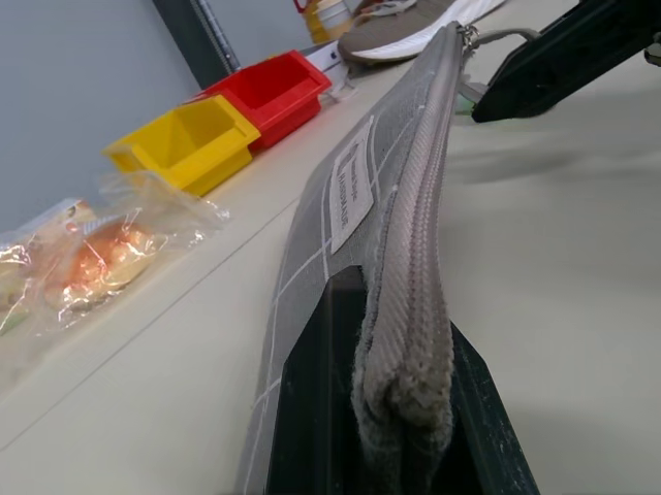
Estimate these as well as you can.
Prompt: What's the distance to pixel 147,268 from the camera position, in centimetres? Roughly is fine. Answer in JSON.
Response: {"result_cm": 34}

Prompt: Judge whether pixel 4,345 lies more than 80 centimeters away from the camera. Answer in JSON.
Response: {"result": false}

Prompt: From pixel 345,113, how far is pixel 65,252, in centimetres? Roughly is fine. Answer in JSON.
Response: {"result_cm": 32}

